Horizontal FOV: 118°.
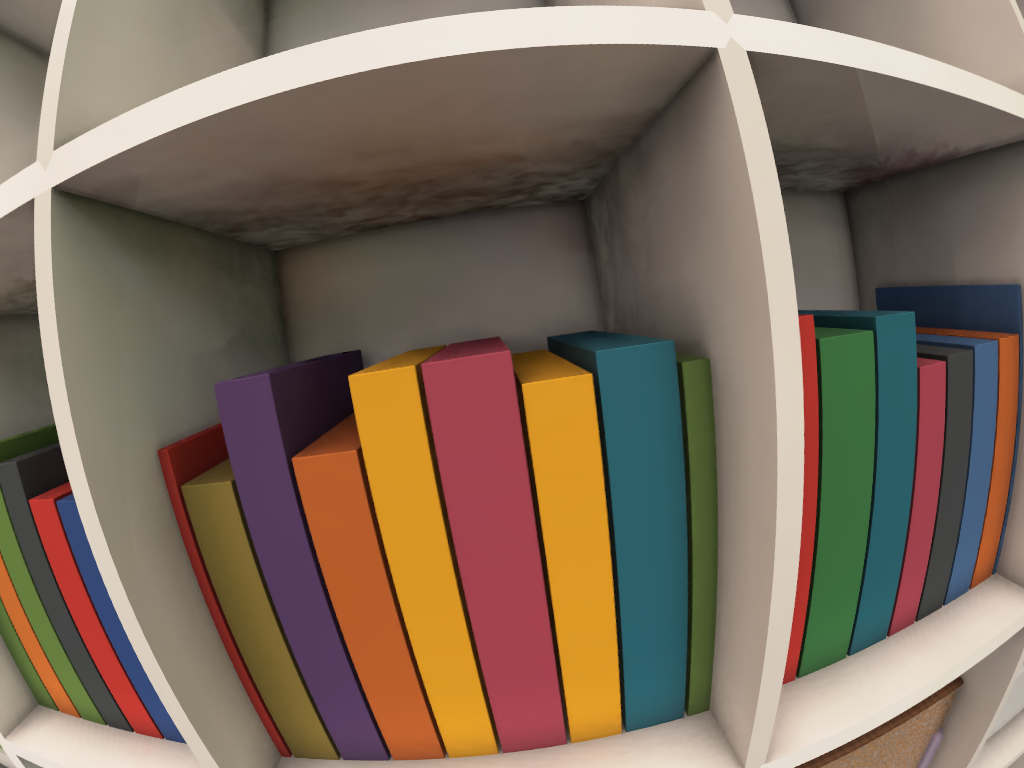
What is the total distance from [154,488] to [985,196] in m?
0.72

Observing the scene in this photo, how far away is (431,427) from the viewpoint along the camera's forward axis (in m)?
0.29

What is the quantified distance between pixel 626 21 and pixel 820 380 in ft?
0.79

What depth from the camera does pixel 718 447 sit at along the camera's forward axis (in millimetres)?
276

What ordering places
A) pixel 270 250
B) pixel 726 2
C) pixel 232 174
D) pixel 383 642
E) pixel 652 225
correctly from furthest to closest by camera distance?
pixel 270 250 → pixel 652 225 → pixel 383 642 → pixel 232 174 → pixel 726 2

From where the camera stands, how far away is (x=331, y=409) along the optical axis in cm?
36.3

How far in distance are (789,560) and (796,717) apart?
184mm

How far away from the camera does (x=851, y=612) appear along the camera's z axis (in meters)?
0.31

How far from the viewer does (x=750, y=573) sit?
0.798 feet

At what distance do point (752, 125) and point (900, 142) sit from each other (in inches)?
10.59

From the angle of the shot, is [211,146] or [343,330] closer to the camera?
[211,146]

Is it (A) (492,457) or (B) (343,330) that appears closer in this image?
(A) (492,457)

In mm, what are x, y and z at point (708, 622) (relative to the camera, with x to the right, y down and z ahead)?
(134, 163, 296)

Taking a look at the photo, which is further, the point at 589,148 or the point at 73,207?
the point at 589,148

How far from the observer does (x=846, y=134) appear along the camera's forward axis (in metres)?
0.30

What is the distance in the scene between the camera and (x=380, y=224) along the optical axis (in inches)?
19.10

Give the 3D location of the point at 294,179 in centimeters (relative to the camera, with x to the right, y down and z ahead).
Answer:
(-14.5, -13.7, 29.3)

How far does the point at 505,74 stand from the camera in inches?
7.99

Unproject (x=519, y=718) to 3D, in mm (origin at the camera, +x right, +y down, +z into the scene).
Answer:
(5, 237, 299)

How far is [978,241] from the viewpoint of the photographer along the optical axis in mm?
324

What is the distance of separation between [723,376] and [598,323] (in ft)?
0.92

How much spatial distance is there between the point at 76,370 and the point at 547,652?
329 millimetres

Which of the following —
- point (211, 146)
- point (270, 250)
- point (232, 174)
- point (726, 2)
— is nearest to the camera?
point (726, 2)
